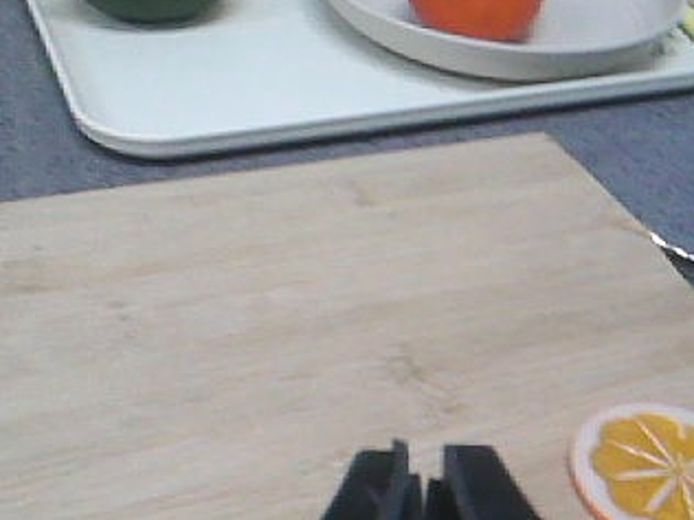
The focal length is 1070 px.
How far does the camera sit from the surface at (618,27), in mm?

589 millimetres

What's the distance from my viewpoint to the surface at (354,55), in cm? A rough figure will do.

54 centimetres

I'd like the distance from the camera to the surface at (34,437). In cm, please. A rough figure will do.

30 centimetres

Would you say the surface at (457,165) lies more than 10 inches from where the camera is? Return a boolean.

True

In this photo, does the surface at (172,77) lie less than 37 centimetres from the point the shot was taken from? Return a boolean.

False

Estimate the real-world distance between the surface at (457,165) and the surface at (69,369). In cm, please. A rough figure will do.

18 centimetres

